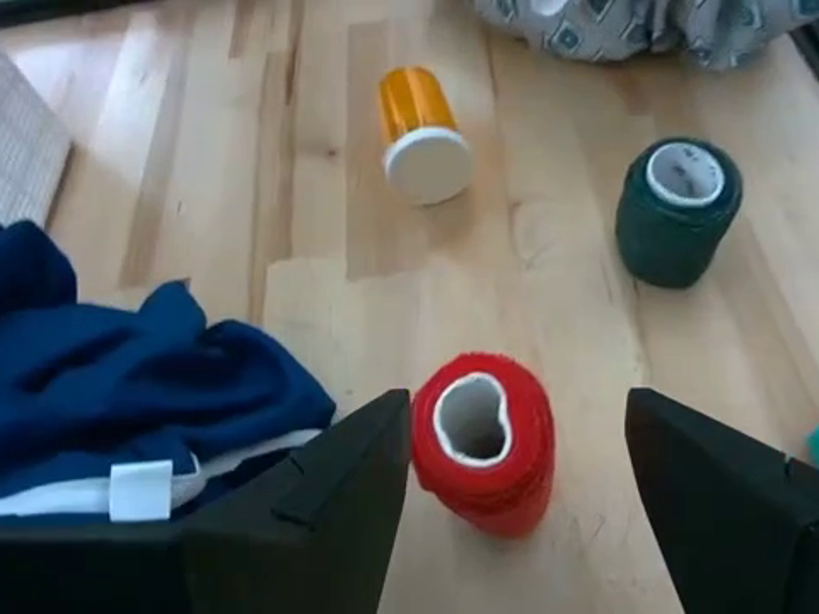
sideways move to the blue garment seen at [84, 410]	left 0.130 meters
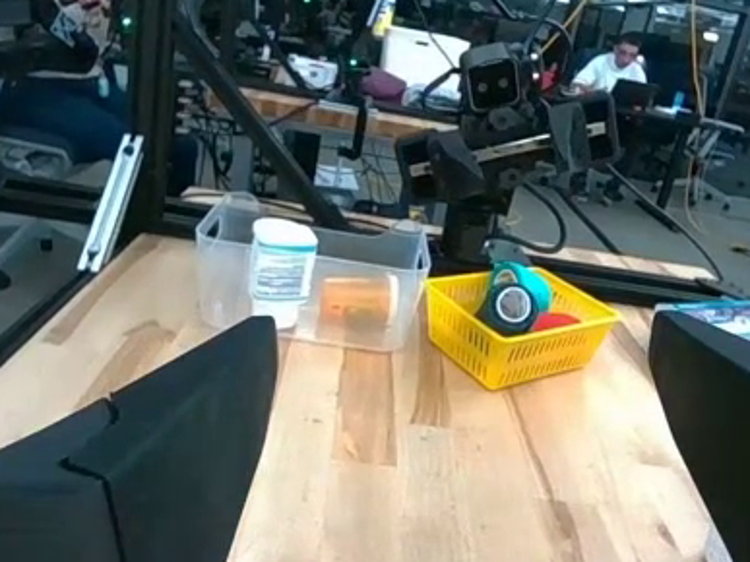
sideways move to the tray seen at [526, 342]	right 0.072 meters
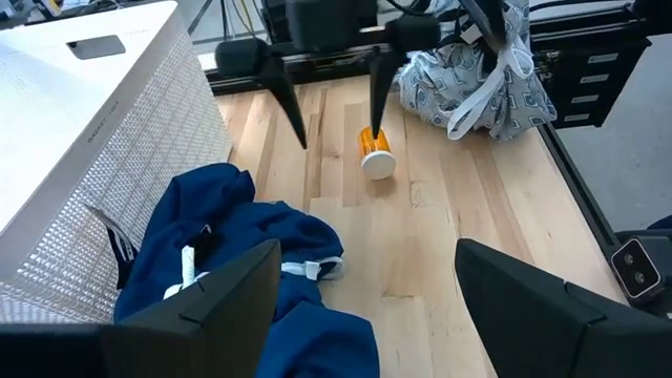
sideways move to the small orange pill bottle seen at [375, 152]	right 0.036 meters
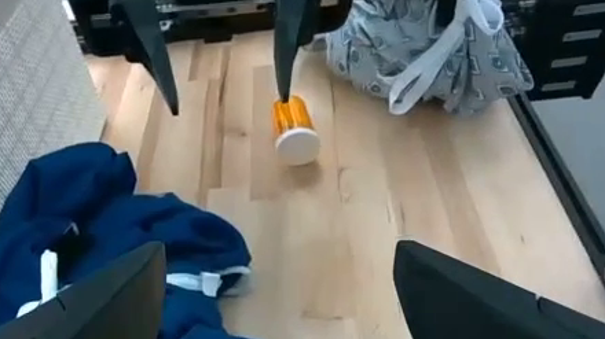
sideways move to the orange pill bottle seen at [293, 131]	right 0.040 meters
